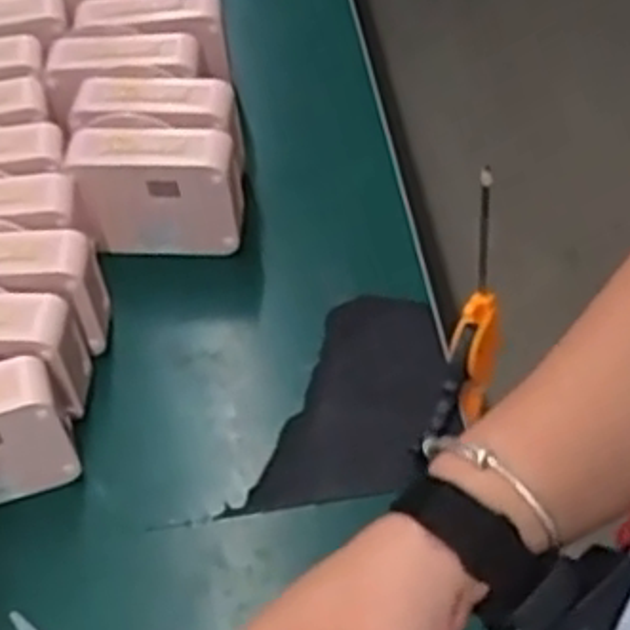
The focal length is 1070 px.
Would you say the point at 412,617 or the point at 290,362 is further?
the point at 290,362

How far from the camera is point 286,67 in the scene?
104.6 centimetres

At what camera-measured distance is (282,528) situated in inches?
27.50

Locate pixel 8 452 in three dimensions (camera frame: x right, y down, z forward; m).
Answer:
(-0.197, 0.088, 0.681)

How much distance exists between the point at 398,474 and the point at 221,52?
14.70 inches

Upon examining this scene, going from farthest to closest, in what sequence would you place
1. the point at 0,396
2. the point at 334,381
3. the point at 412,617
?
the point at 334,381
the point at 0,396
the point at 412,617

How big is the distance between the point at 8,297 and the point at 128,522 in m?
0.170

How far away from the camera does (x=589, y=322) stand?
1.452 ft

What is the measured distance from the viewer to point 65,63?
33.30 inches

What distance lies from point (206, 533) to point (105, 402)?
5.30 inches

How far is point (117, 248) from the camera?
84.5 centimetres

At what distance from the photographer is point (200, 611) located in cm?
66.5

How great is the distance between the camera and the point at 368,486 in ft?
2.339

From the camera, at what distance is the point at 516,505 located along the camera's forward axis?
16.54 inches

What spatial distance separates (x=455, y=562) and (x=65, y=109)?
540mm

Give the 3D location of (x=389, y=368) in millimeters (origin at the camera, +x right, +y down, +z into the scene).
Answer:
(52, 38, 758)

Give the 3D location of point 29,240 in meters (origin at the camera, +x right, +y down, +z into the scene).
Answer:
(-0.197, -0.051, 0.733)

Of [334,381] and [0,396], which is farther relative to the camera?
[334,381]

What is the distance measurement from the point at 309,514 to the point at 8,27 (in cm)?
47.9

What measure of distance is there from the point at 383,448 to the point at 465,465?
0.298 m

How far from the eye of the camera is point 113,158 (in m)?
0.777

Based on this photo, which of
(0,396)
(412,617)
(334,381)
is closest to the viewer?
(412,617)
